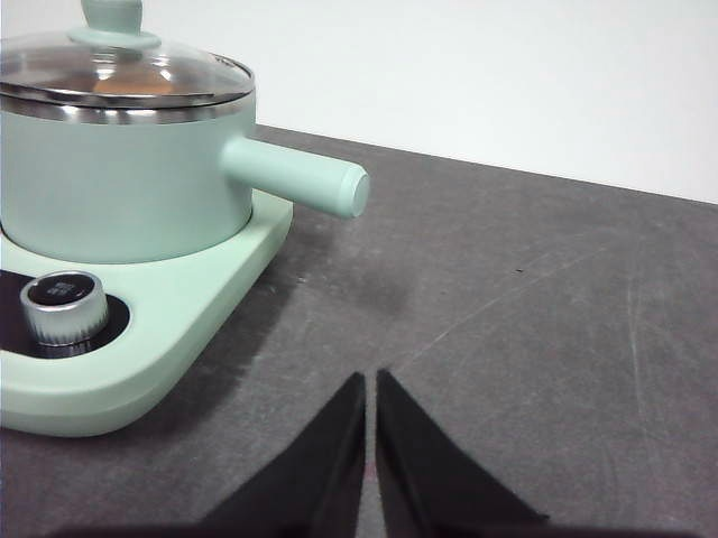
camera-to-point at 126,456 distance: 245 millimeters
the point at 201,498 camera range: 232 millimeters
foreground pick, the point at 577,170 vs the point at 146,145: The point at 146,145
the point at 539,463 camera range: 273 millimeters
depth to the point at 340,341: 340 millimeters
